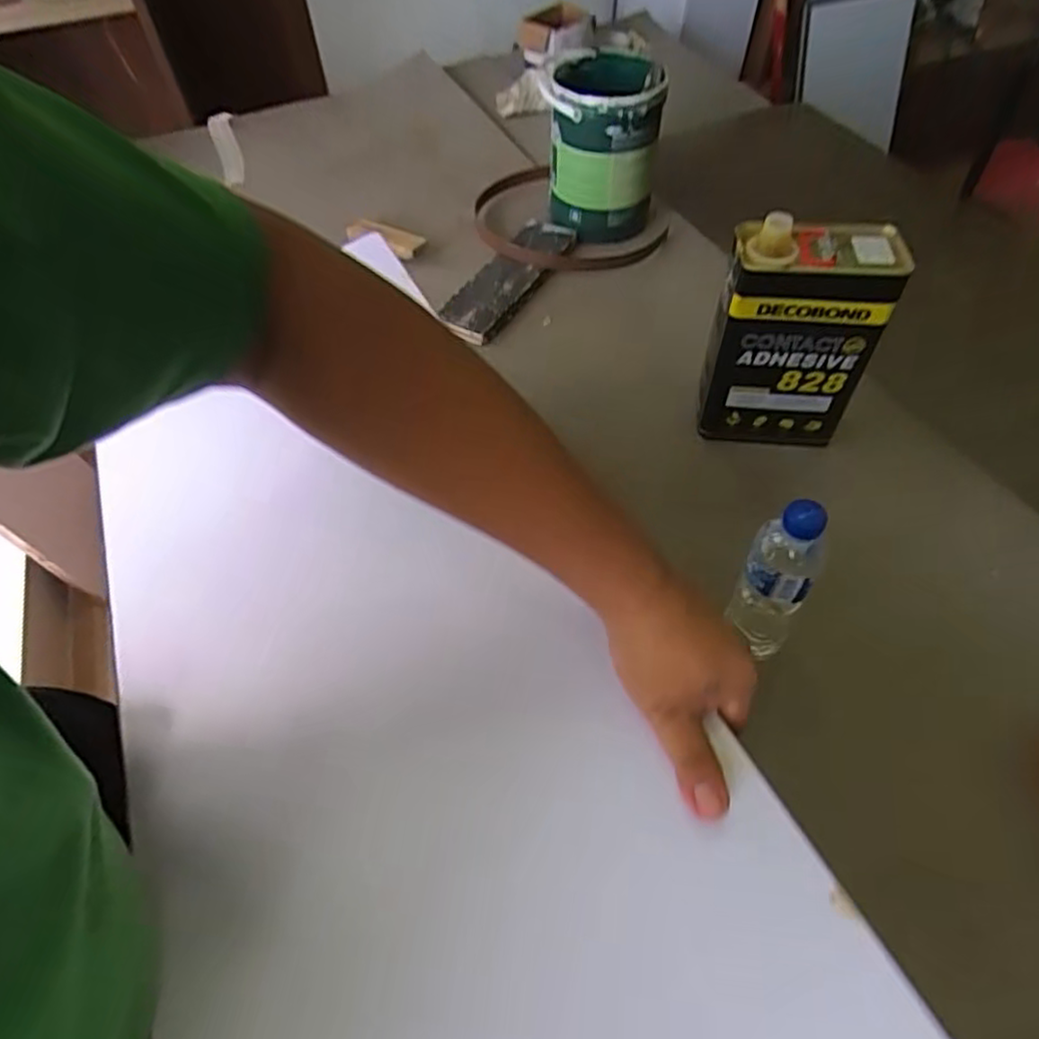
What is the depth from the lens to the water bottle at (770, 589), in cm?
62.3
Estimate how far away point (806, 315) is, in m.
0.756
